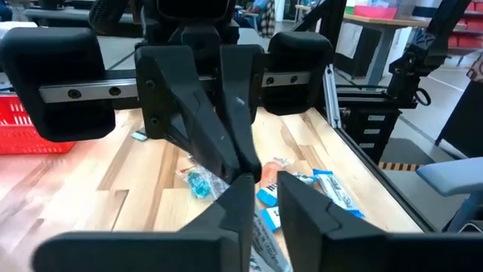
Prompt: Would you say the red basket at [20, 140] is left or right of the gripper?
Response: Left

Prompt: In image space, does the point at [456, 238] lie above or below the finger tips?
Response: Below

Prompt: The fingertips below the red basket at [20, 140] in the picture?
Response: Yes

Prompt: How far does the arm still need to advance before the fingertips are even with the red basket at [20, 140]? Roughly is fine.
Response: 9 in

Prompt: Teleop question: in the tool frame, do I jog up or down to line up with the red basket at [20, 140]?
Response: Down

